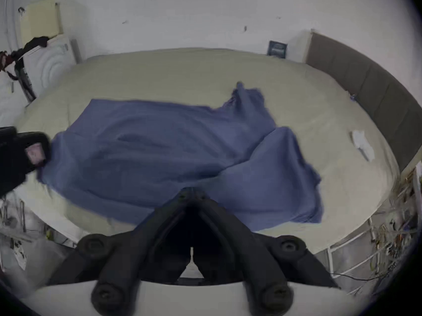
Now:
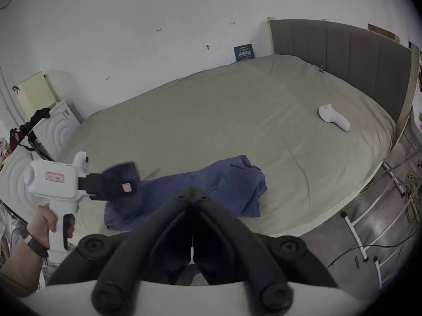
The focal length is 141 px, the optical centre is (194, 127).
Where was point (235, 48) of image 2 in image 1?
[271, 42]
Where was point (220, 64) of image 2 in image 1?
[250, 50]
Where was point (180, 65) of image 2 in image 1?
[210, 35]
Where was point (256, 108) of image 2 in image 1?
[298, 106]
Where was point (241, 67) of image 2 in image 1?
[274, 62]
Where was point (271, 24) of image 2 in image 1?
[313, 36]
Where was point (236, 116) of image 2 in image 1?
[279, 106]
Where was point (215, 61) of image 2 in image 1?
[246, 46]
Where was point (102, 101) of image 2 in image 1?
[109, 46]
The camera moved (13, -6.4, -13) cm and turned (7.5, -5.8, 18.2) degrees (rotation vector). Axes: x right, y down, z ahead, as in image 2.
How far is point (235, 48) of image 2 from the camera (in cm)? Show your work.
In image 1: (271, 42)
Lens distortion: too large to triangulate
Depth by eye ≈ 108.4 cm
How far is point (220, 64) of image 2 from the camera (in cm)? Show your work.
In image 1: (250, 50)
Lens distortion: too large to triangulate
Depth by eye ≈ 116.5 cm
